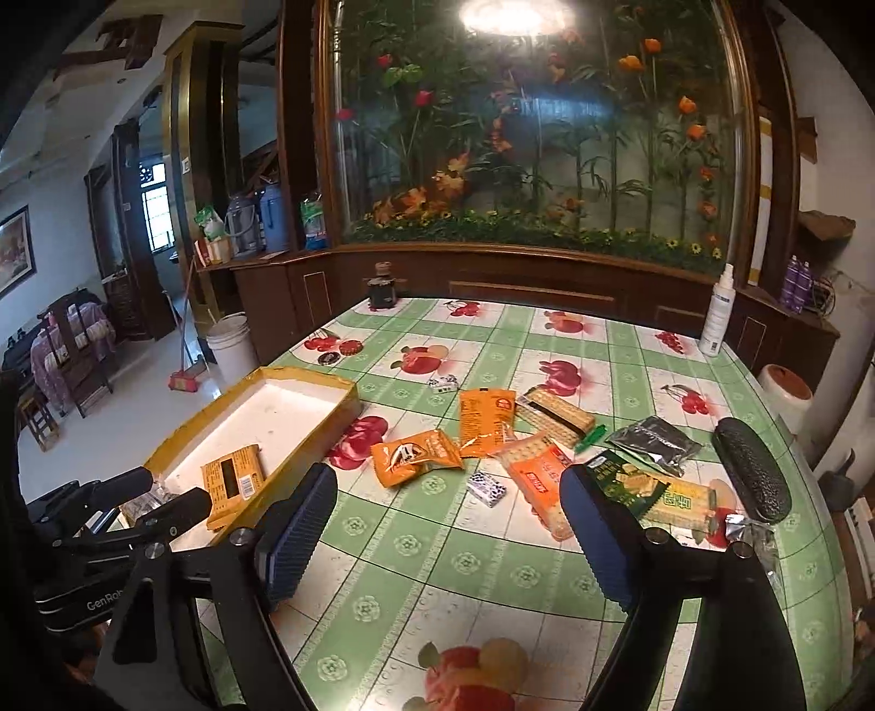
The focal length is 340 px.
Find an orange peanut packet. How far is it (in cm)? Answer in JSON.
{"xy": [415, 457], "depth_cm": 31.0}
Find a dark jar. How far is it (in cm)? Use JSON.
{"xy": [382, 287], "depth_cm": 66.4}
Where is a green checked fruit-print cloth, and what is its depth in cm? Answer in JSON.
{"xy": [493, 575], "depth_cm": 22.8}
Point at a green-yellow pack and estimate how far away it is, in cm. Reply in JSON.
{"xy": [651, 493], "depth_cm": 24.2}
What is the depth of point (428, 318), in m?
0.630
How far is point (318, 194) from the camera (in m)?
1.330
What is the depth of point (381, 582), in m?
0.224
